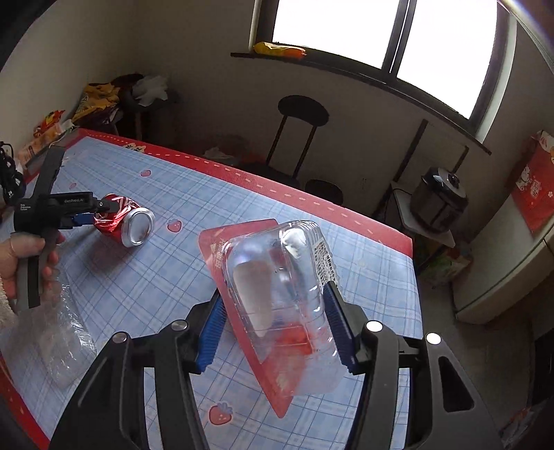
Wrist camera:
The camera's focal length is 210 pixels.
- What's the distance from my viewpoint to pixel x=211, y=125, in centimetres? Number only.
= 114.0
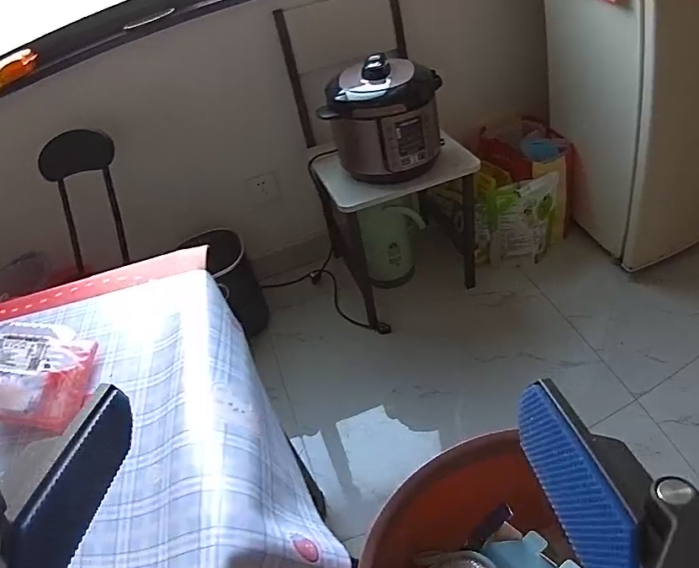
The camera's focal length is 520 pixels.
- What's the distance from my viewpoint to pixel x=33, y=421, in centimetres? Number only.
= 46.5
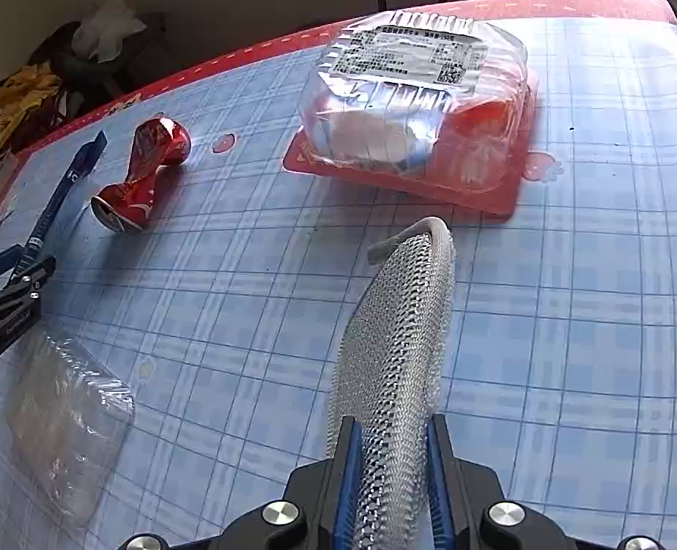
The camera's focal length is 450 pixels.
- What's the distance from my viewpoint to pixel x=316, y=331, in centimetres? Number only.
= 24.3
